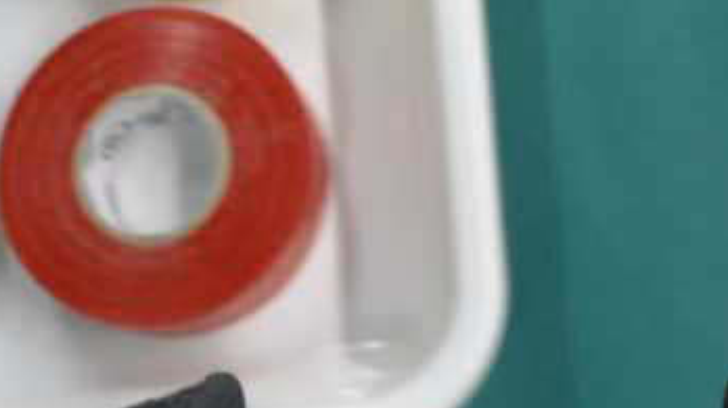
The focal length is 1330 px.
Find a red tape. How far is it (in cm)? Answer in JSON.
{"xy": [193, 281], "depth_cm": 29.6}
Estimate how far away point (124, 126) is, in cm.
31.3
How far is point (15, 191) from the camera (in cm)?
30.3
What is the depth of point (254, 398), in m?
0.306
